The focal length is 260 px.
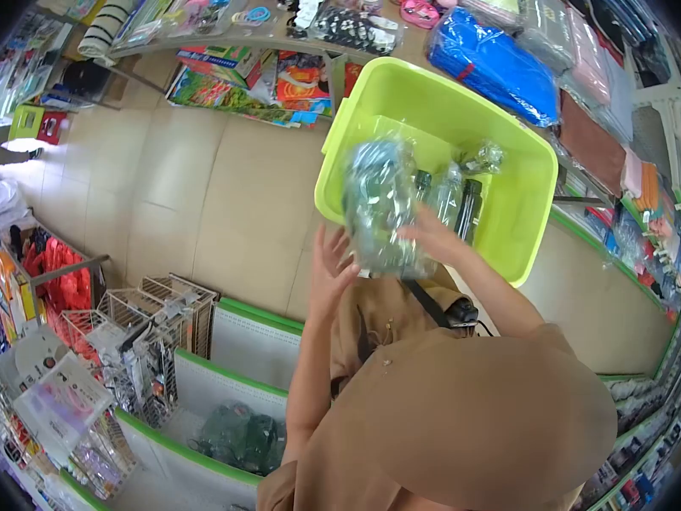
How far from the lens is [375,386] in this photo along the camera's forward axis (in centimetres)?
28.3

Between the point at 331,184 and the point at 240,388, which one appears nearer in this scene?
the point at 331,184

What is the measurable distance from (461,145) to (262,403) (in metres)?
1.155

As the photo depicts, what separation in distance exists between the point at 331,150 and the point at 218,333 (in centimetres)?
109.1

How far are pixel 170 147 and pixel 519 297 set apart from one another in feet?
5.531

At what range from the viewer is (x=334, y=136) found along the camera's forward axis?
0.479 metres

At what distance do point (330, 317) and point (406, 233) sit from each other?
164 millimetres

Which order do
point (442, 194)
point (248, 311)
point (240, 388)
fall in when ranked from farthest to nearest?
1. point (248, 311)
2. point (240, 388)
3. point (442, 194)

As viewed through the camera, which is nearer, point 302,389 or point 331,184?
point 302,389

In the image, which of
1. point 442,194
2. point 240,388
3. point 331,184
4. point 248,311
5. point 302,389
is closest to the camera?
point 302,389

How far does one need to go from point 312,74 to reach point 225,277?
108.1 centimetres

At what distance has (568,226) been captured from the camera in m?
0.934

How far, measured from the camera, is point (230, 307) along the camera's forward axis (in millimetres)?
1193

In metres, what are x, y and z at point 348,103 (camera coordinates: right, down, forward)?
(0.016, -0.306, 0.462)

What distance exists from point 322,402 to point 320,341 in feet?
0.343

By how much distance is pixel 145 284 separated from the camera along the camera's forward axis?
1.078m

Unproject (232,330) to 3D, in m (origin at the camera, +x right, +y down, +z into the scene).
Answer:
(-0.531, 0.369, 1.179)

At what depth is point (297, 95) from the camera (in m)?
0.934

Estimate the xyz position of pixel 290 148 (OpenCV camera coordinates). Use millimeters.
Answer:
(-246, -524, 1185)

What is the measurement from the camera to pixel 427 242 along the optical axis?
0.353 m

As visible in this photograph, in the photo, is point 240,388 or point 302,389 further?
point 240,388

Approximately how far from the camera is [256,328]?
1188 millimetres

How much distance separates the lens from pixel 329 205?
50.7 centimetres
